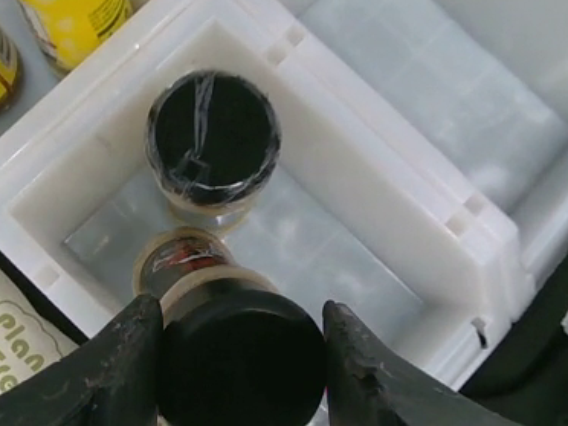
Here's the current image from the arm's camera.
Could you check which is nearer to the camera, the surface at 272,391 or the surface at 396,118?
The surface at 272,391.
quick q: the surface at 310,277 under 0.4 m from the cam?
Yes.
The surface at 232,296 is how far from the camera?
0.130 m.
